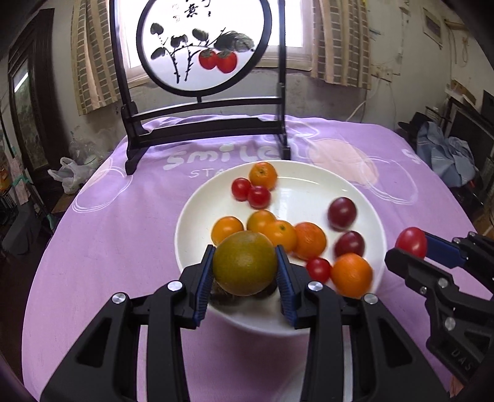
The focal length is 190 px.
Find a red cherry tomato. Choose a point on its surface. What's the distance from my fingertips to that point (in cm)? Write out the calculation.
Where the fingertips would meet: at (243, 253), depth ≈ 13.1 cm
Red cherry tomato: at (259, 196), depth ≈ 25.3 cm
Ahead = object depth - fingertip depth = 25.3 - 13.1 = 12.2 cm
Right of the fingertips ≈ 2.1 cm
Down from the fingertips ≈ -4.5 cm
Straight-line distance = sqrt(ahead^2 + right^2 + down^2) = sqrt(12.2^2 + 2.1^2 + (-4.5)^2) = 13.2 cm
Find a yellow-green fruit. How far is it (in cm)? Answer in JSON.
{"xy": [244, 260], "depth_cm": 9.5}
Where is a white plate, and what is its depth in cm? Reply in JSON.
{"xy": [302, 196], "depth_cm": 27.9}
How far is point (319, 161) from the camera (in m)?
0.352
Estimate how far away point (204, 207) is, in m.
0.256
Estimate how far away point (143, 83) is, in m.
0.774
